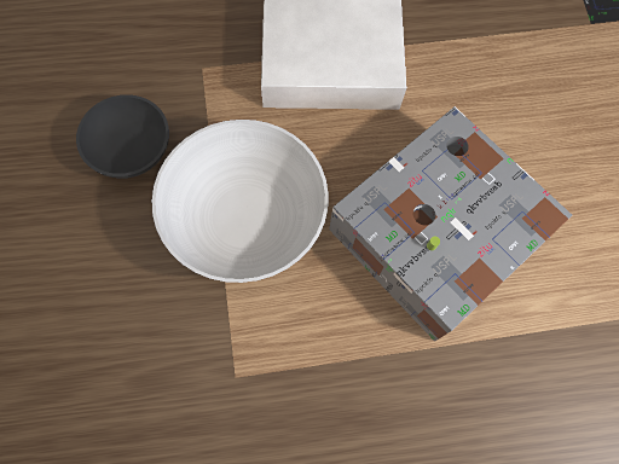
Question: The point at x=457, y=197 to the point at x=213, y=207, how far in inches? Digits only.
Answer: 9

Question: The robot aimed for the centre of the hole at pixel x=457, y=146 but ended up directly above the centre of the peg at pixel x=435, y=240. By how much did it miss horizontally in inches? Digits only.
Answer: 4

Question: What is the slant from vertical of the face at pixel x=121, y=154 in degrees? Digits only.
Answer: 90

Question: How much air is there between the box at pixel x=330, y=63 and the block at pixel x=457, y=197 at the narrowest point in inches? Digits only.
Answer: 2

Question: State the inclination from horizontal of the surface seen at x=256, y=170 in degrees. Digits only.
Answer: 38

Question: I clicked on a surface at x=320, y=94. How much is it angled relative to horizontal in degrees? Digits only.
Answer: 90

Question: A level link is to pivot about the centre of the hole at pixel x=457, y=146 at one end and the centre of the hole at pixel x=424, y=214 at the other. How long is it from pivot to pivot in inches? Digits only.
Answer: 3

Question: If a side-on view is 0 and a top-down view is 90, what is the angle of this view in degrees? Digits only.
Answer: 71

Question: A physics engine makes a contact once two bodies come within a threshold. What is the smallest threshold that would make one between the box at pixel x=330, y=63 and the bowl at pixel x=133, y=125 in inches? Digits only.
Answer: 4

